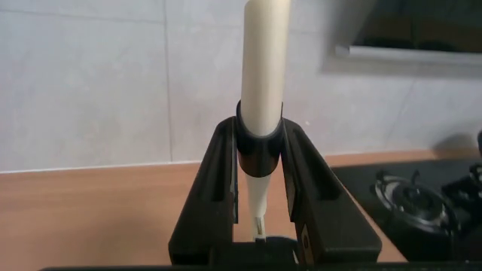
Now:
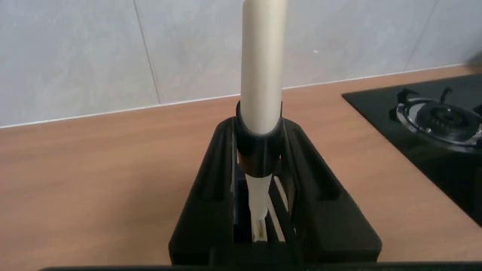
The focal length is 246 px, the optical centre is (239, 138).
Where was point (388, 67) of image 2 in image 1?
[369, 145]
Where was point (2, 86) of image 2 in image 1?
[38, 133]
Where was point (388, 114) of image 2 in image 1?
[368, 187]
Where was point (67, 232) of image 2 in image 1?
out of view
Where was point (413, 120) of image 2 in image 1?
[388, 198]
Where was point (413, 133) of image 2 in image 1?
[388, 209]
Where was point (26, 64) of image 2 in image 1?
[64, 118]
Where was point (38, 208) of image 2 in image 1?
[58, 253]
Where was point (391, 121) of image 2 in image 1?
[370, 194]
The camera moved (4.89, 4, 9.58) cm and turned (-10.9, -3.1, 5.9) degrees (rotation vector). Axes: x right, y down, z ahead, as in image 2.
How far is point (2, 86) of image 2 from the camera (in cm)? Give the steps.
In image 1: (38, 133)
Lens distortion: small
Without the rotation = (38, 133) rotated by (10.9, 3.1, -5.9) degrees = (55, 106)
Disparity in x = 55 − 2 = 53 px
Pixels from centre = 55 − 239 = -184 px
Depth = (focal length × move right − pixels from centre × move ahead) ÷ disparity = (246 × 4.89 − (-184) × 9.58) ÷ 53 = (1202.94 − (-1762.72)) ÷ 53 = 2965.66 ÷ 53 = 56.0 cm
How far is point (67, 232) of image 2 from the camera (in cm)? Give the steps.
In image 1: out of view, so can't triangulate
Depth ≈ 38.7 cm
